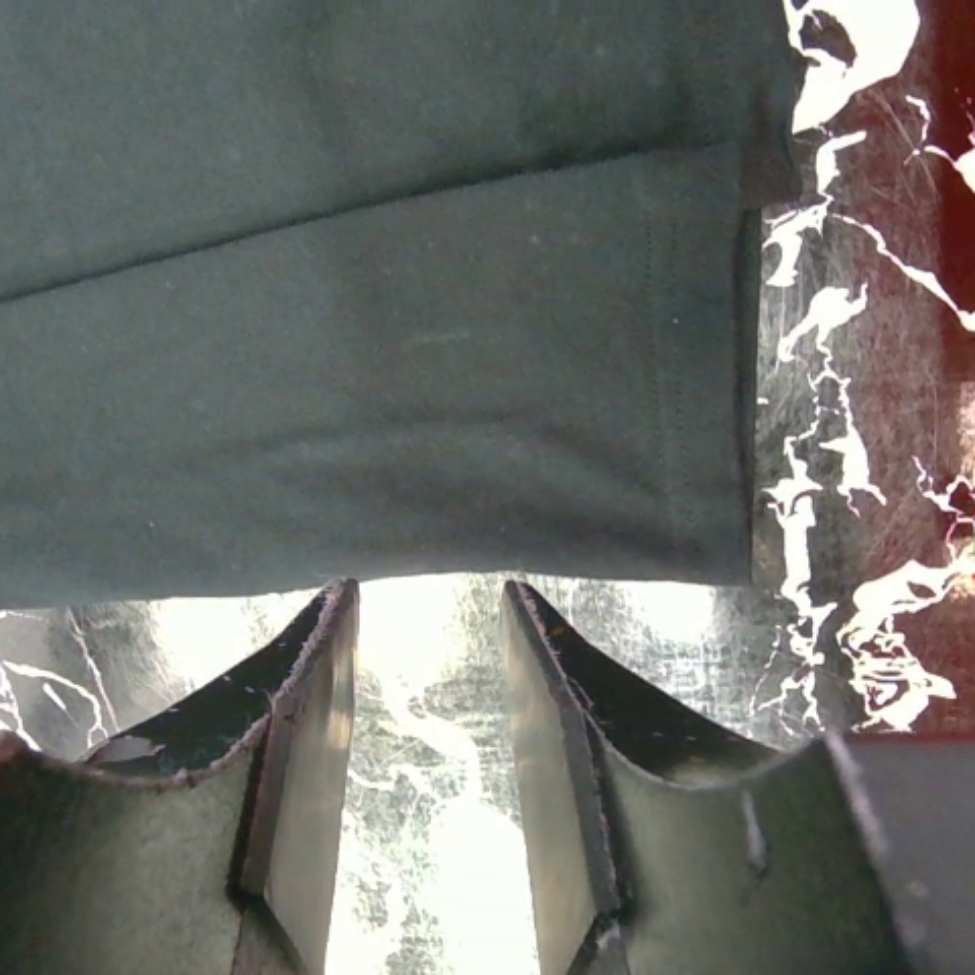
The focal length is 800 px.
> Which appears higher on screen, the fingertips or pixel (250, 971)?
The fingertips.
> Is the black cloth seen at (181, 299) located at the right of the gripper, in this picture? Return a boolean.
False
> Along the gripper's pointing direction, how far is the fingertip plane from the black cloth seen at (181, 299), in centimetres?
About 10.5 centimetres.
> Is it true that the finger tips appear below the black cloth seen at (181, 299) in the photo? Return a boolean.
True.
